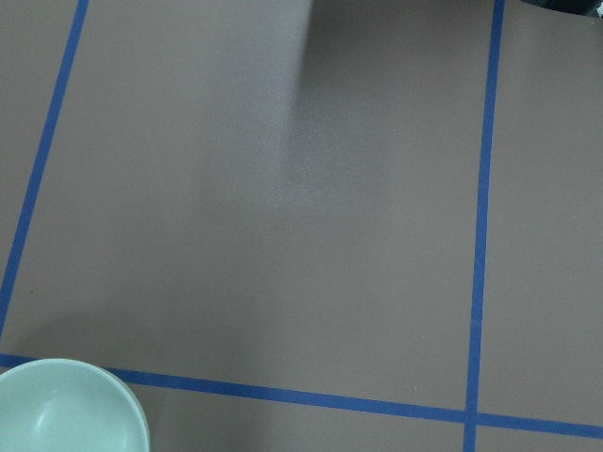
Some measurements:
Q: how far between the surface at x=218, y=250 and the surface at x=574, y=165
In centimeters, please. Return JSON.
A: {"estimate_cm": 34.3}
Q: Has the surface at x=581, y=88 got more than 30 cm of space between it and the camera? Return JSON.
A: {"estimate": true}
Q: So how far away from us is the surface at x=195, y=37 in this picture (centimeters)? Return JSON.
A: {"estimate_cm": 41.5}
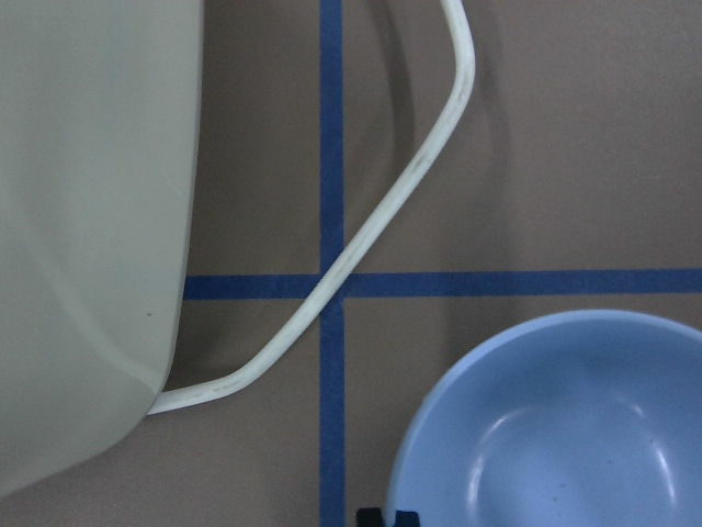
Q: how far between the surface at x=607, y=329 and the surface at x=645, y=212
In centimeters, please. Return JSON.
A: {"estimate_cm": 6.7}
Q: Has the surface at x=283, y=438 got more than 10 cm of space between it and the camera? Return JSON.
A: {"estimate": true}
Q: So how far away from us is the surface at x=150, y=307 in this picture (centimeters)? Return JSON.
A: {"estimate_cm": 16.4}
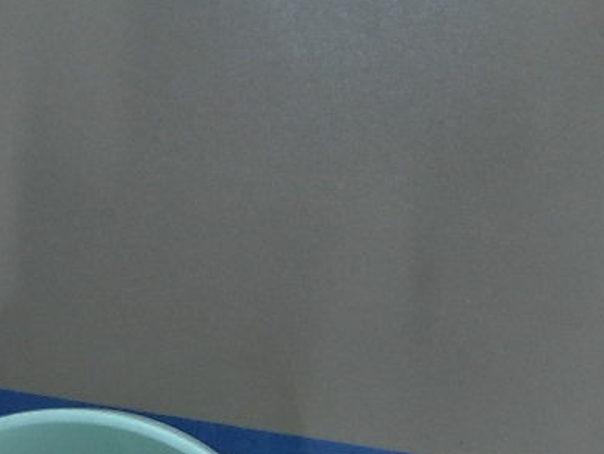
Q: how far between the surface at x=39, y=343 and the surface at x=534, y=360
In centimeters, please. Return JSON.
A: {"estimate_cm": 16.2}
Q: Has the surface at x=518, y=147 got more than 60 cm of space between it and the camera? Return JSON.
A: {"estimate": false}
Q: So how far away from us is the surface at x=39, y=343 in this picture (centimeters)? Return JSON.
A: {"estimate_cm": 23.1}
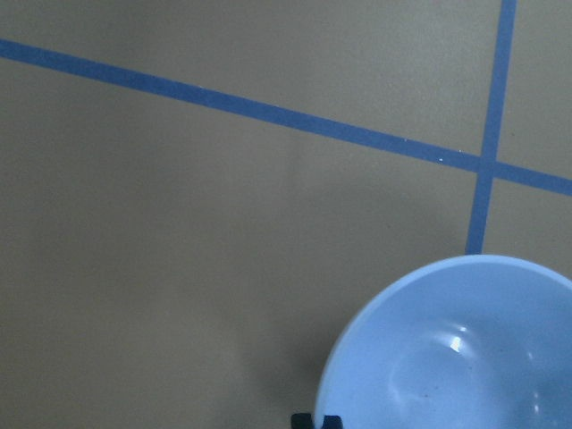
Q: how far between the surface at x=220, y=289 and the surface at x=405, y=151
In centimeters, please. Return JSON.
A: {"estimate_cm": 13.0}
Q: Has the surface at x=33, y=374 got more than 50 cm of space between it and the camera? Return JSON.
A: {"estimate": false}
Q: So how far away from us is the surface at x=220, y=289 in this picture (centimeters)? Return JSON.
A: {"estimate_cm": 22.1}
